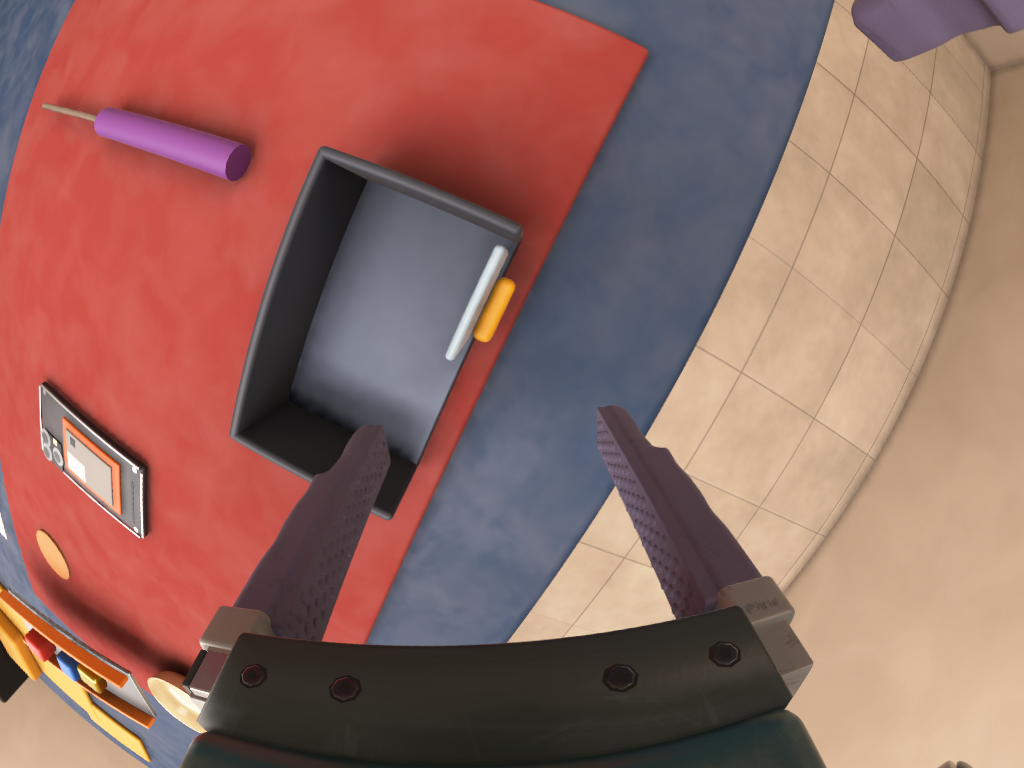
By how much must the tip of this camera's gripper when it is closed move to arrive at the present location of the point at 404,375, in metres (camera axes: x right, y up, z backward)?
(-0.049, 0.024, -0.062)

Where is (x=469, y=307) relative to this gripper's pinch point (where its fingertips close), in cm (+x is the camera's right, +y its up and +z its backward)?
(-0.8, 4.9, -0.2)

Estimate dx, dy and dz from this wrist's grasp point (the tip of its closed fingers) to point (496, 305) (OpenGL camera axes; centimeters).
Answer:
(0.2, 5.1, -0.8)

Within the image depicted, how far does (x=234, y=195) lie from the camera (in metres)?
0.207

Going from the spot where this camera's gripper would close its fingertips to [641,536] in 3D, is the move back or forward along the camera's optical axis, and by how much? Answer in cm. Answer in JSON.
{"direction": "back", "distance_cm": 5.4}

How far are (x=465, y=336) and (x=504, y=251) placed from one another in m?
0.038

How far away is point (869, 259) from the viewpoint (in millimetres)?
913

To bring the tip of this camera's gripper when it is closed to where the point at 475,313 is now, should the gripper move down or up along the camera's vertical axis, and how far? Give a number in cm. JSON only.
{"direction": "up", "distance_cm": 4.8}

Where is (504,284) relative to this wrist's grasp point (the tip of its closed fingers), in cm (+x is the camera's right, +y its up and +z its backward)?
(0.5, 5.9, -0.6)

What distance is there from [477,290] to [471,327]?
3.1 cm

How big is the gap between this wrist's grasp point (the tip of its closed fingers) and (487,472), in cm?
9.5

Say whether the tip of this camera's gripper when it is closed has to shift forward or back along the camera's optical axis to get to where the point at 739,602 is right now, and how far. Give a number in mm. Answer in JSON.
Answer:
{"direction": "back", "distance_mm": 101}

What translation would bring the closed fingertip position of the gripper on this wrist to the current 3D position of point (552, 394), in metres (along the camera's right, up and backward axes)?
(0.030, 0.014, -0.075)

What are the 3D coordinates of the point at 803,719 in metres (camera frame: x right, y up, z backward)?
(0.846, -0.974, -0.822)

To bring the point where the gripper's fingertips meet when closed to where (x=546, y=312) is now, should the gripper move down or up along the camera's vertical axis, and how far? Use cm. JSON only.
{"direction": "up", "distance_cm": 5.7}

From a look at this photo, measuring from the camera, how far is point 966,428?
0.752 m

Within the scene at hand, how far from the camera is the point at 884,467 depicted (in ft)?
3.339

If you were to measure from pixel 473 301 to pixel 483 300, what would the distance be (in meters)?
0.020

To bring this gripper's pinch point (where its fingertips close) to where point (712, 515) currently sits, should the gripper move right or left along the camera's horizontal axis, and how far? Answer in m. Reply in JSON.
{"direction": "right", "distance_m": 0.055}

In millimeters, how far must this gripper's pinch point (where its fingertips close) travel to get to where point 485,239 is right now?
101
